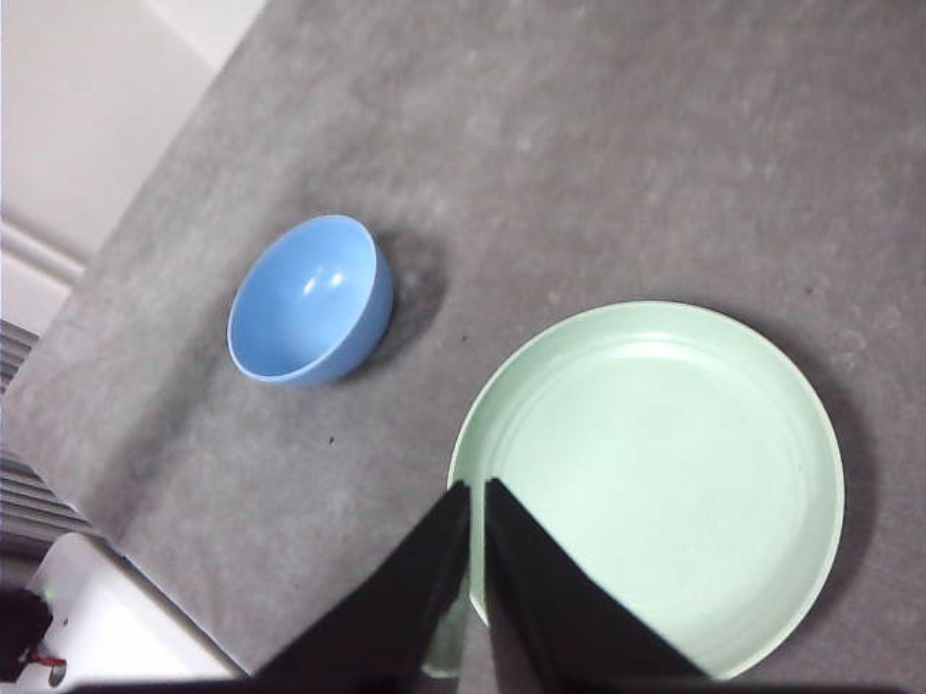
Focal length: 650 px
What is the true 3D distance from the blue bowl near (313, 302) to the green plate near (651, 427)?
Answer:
29.3 centimeters
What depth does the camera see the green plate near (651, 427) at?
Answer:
35.7 centimeters
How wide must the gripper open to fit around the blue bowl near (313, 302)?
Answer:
13.3 centimeters
